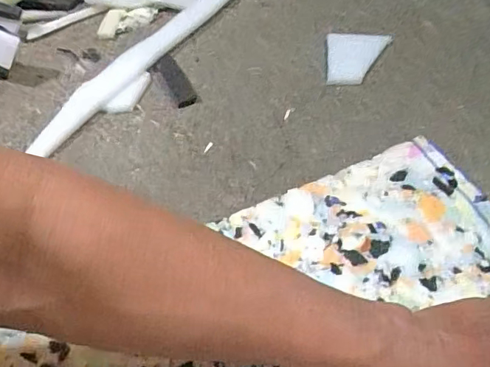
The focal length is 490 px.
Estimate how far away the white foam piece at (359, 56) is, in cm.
58.2
